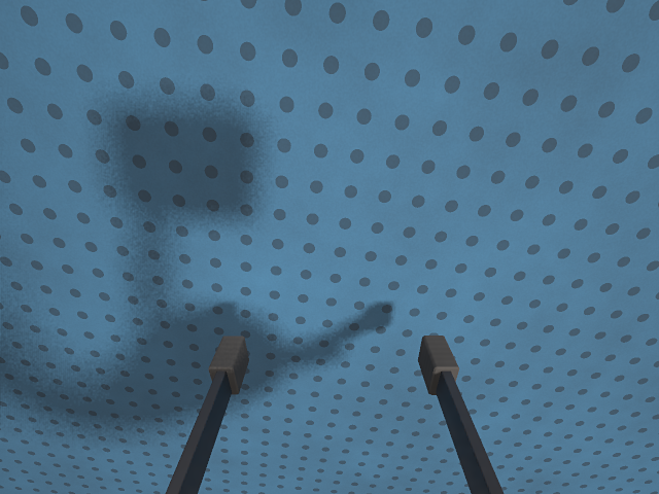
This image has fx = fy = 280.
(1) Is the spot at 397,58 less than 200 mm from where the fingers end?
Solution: yes
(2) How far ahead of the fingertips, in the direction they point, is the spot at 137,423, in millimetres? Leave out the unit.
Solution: 32
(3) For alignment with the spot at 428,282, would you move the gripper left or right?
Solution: right
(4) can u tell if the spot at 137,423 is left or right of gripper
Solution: left
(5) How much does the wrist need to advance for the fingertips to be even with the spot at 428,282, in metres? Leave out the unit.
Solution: 0.03
